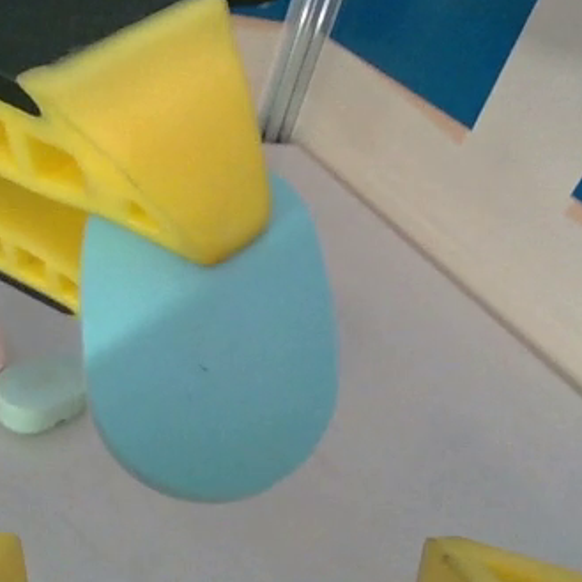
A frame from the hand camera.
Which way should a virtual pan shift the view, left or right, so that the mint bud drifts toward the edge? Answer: Right
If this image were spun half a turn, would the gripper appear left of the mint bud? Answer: Yes
